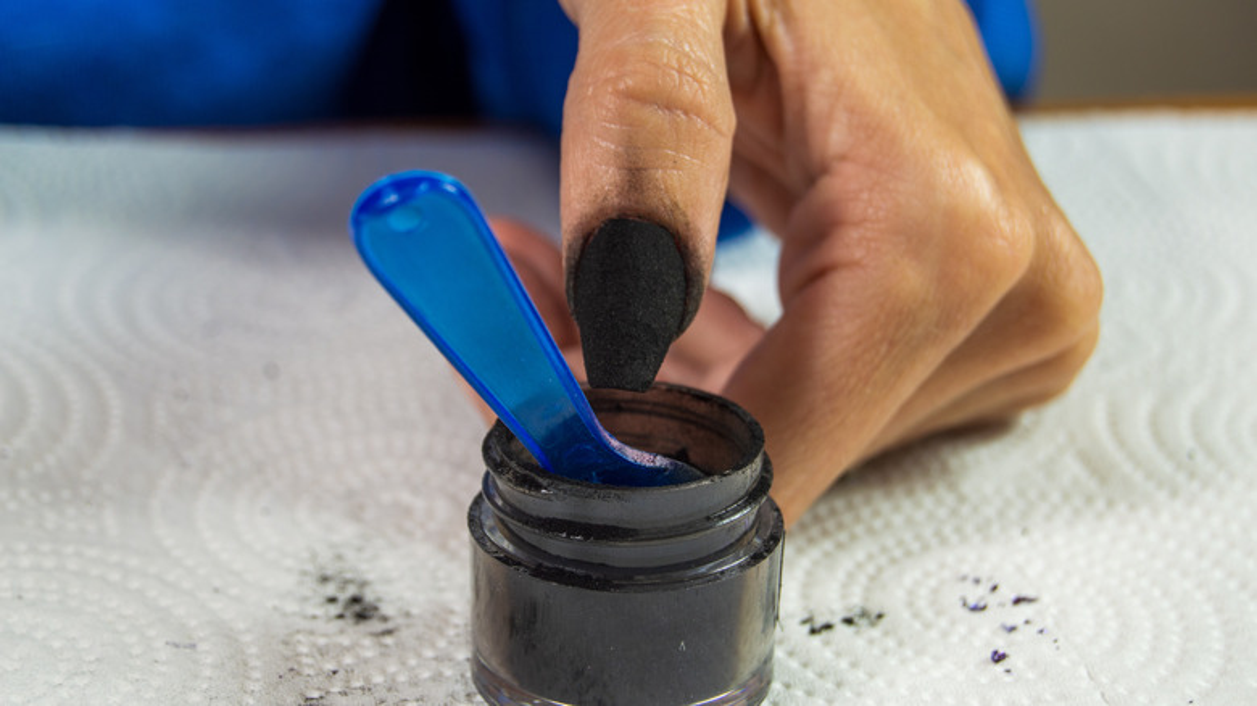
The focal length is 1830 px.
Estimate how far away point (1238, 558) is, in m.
0.276
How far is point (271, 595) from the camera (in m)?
0.260
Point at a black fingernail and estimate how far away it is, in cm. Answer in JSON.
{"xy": [627, 302], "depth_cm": 21.7}
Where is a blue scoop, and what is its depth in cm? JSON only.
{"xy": [492, 326], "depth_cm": 20.6}
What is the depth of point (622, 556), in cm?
21.4
